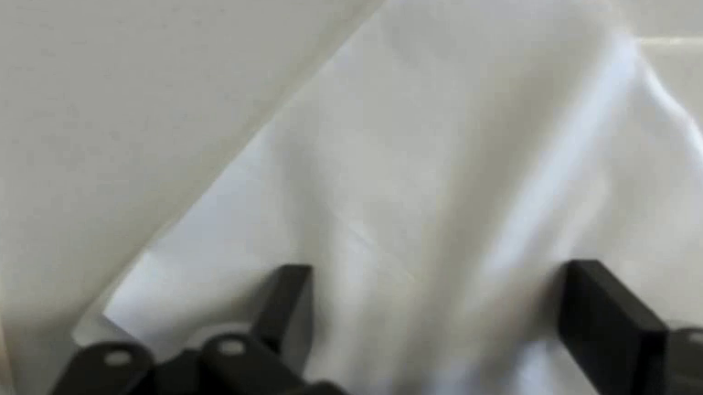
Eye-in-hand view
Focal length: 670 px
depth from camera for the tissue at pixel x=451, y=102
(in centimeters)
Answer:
14.8 cm
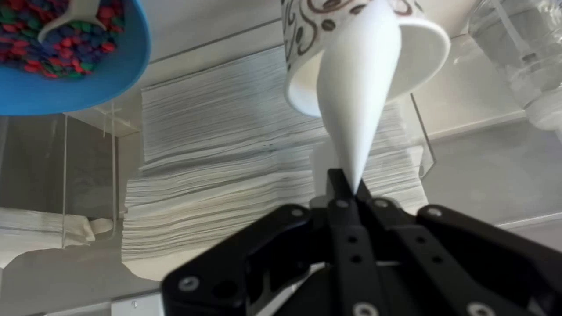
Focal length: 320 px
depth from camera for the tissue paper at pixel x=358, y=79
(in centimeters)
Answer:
13.7 cm
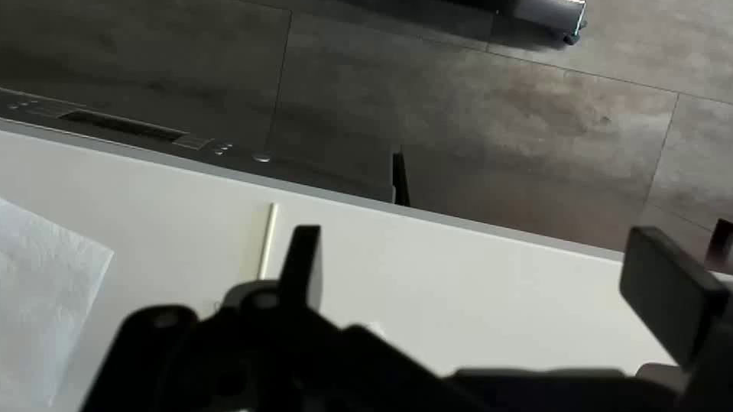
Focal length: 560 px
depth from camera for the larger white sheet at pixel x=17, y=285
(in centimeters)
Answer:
53.1 cm
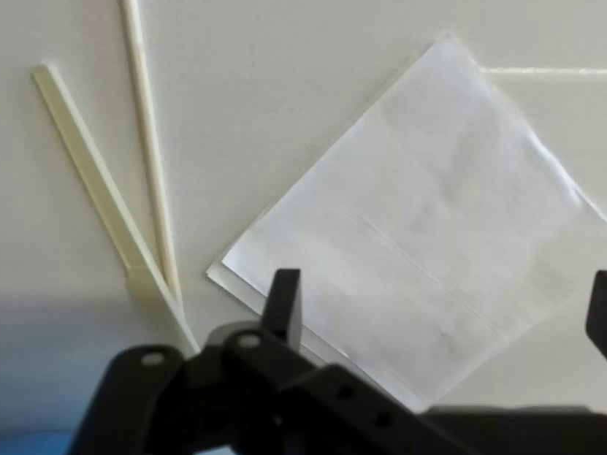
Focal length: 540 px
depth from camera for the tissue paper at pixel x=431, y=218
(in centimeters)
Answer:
21.7 cm
